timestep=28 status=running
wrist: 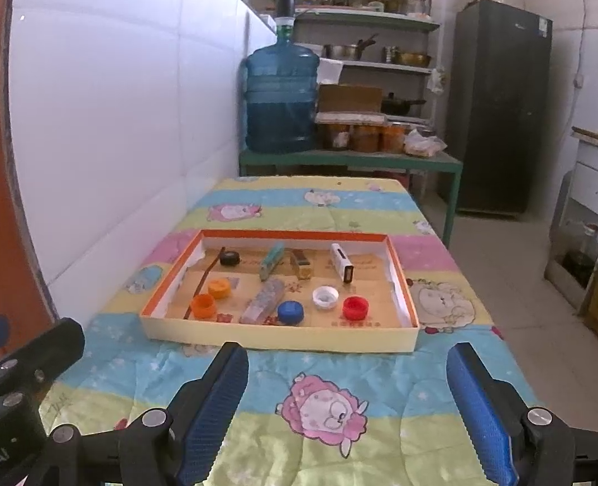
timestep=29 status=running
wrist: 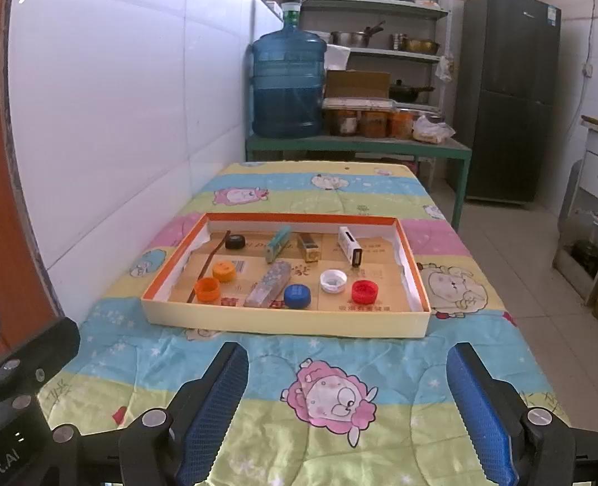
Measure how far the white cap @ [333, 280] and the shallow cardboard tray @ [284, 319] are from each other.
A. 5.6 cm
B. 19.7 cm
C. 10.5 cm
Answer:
C.
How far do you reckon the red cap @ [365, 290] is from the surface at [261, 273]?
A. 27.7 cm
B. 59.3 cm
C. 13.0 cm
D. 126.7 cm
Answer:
C.
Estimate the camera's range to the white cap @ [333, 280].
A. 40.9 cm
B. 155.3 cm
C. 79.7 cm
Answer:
A.
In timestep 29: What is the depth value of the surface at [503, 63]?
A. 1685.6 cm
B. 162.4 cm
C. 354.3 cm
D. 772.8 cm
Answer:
B.
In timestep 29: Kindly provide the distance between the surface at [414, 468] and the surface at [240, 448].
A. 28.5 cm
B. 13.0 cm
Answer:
B.
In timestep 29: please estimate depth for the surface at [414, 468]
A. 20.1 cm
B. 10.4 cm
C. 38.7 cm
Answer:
A.
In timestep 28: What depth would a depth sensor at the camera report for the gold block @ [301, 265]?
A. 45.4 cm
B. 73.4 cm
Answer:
A.
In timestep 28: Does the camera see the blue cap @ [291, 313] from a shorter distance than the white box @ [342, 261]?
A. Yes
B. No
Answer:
A.
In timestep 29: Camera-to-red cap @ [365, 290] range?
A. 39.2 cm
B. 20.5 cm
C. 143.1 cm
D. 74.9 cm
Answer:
A.
